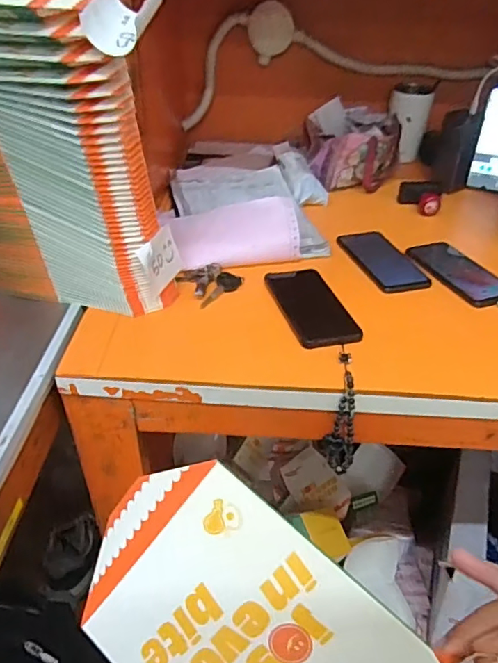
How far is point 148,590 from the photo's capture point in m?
0.213

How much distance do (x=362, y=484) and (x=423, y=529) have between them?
0.196 m

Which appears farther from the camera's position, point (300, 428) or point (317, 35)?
point (317, 35)

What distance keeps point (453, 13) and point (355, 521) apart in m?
1.008

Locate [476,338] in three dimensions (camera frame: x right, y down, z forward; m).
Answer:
(0.279, 0.012, 0.662)

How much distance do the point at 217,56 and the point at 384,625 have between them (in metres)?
1.135

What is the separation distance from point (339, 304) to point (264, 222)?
7.08 inches

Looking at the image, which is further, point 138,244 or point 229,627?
point 138,244

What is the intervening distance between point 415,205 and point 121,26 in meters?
0.613

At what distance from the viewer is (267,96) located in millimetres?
1151

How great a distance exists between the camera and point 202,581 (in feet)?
0.676

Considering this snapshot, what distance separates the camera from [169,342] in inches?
24.55

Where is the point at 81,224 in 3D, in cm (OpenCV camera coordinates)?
(-18.4, -11.4, 60.8)

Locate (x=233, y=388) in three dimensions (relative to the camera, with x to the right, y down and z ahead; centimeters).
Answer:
(-1.7, 6.3, 57.5)

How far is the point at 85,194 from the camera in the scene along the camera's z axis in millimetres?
584

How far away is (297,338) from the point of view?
63.6 centimetres

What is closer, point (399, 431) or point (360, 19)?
point (399, 431)

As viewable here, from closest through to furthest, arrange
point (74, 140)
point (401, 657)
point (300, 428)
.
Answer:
point (401, 657) < point (74, 140) < point (300, 428)

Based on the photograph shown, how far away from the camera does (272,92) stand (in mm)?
1145

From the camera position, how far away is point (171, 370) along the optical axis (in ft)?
1.911

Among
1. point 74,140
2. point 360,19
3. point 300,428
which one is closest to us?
point 74,140

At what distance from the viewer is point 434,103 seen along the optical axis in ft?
3.791

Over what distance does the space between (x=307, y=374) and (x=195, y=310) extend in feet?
0.583
